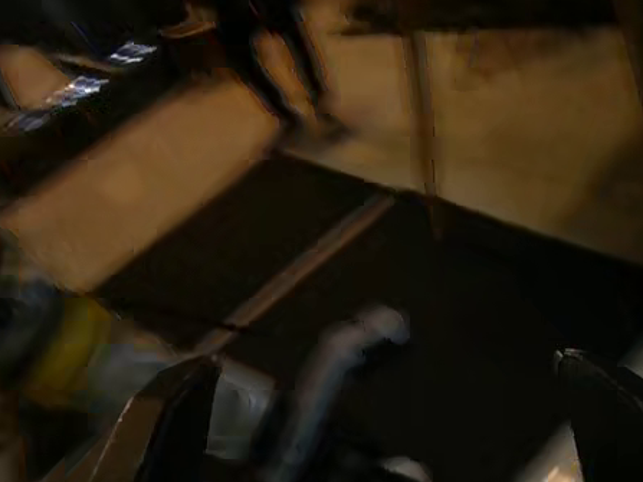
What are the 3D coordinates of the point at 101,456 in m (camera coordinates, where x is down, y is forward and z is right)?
(0.029, 0.077, -0.029)

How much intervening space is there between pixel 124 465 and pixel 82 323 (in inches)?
10.53

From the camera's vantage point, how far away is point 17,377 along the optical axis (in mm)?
298

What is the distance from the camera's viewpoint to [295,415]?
0.35 meters

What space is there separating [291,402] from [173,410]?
0.28m

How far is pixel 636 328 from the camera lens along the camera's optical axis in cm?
94.5

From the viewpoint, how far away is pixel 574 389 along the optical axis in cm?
9.8

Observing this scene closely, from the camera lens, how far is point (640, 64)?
2.807 feet

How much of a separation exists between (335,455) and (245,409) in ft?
0.21

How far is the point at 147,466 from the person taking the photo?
7.5cm

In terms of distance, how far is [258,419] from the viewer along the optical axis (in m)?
0.35

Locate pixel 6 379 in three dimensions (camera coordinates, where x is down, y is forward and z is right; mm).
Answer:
(70, 296, -159)

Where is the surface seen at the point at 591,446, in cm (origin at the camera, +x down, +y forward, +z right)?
(3.4, 9.2, 4.5)

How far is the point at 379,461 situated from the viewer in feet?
1.19

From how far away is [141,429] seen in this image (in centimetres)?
8.1
